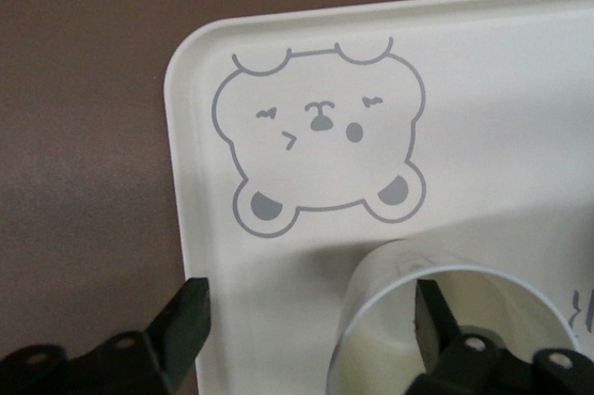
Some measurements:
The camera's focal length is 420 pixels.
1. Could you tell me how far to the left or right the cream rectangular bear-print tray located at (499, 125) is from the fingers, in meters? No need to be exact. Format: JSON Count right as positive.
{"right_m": 0.09}
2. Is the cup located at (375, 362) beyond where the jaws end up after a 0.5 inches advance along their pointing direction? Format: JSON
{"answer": true}
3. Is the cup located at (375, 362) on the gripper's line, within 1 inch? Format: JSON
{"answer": false}
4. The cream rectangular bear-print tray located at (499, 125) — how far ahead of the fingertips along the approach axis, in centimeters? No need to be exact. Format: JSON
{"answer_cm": 5}
